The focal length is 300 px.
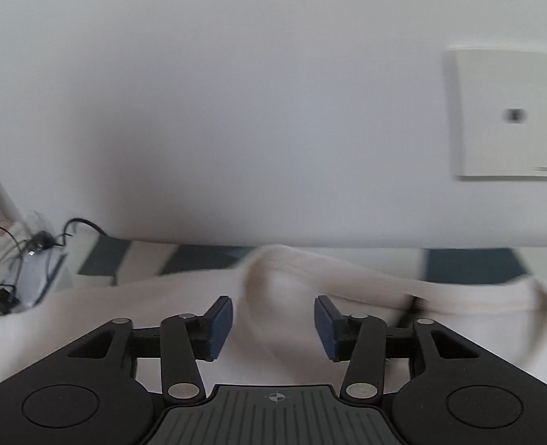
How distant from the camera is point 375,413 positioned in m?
0.048

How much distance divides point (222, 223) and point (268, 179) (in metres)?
0.080

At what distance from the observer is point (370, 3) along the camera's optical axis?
13.3cm

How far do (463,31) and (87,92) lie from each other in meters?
0.328

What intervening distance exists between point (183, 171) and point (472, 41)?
0.258 meters

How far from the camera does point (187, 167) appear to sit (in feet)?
0.893

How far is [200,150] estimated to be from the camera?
0.253 meters

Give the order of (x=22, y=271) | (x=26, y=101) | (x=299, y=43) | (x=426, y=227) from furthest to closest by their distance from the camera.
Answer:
(x=22, y=271), (x=26, y=101), (x=426, y=227), (x=299, y=43)

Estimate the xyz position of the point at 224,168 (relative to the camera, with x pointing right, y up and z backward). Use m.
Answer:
(-0.042, 0.046, -0.257)

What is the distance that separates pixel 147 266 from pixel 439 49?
344mm

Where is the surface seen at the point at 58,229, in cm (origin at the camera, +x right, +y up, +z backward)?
(-38.3, -1.0, -44.7)

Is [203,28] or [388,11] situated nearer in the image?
[388,11]

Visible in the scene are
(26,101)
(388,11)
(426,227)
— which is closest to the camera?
(388,11)

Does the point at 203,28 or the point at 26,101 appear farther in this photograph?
the point at 26,101

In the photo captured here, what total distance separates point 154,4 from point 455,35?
20.3 cm

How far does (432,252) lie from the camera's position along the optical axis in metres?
0.214

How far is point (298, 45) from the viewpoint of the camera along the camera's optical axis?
6.55 inches

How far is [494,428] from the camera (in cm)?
3.6

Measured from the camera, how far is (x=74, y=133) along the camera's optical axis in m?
0.304

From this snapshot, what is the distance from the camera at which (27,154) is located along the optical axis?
1.271ft

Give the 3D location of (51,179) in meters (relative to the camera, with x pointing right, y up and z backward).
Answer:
(-0.366, 0.073, -0.401)

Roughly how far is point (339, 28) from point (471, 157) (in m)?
0.118
